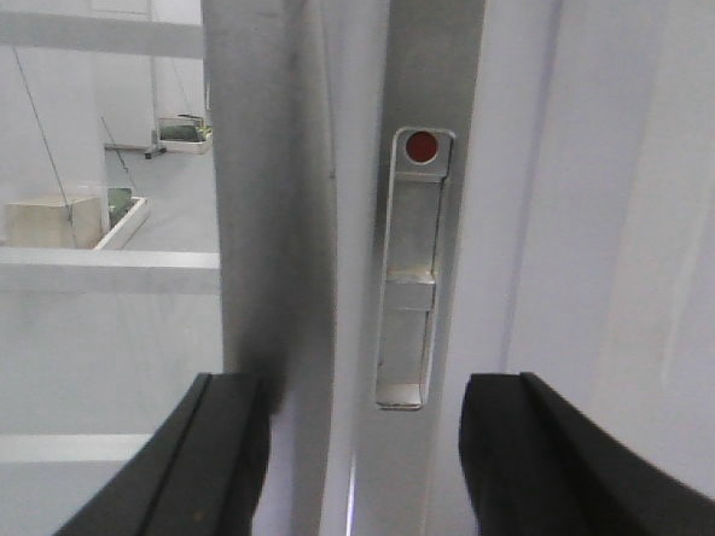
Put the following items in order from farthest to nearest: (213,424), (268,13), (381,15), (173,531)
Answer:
1. (381,15)
2. (268,13)
3. (213,424)
4. (173,531)

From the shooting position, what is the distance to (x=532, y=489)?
0.260 feet

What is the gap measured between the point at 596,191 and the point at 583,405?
0.295 feet

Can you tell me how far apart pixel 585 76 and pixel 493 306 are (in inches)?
3.67

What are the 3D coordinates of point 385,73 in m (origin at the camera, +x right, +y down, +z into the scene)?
(0.010, -0.069, 0.210)

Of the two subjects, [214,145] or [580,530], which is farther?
[214,145]

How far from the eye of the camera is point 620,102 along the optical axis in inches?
8.66

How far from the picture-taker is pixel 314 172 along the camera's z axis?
0.546 feet

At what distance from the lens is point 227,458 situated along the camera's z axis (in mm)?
83

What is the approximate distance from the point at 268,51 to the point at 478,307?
13.1 centimetres

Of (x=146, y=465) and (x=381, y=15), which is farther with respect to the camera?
(x=381, y=15)

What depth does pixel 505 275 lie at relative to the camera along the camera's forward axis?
0.787ft

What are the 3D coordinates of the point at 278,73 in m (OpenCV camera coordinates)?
(-0.021, -0.053, 0.163)

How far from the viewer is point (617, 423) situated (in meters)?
0.256

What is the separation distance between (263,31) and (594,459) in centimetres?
13.2

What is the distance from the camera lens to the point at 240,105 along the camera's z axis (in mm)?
163

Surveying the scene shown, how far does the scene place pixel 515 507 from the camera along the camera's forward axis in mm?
76
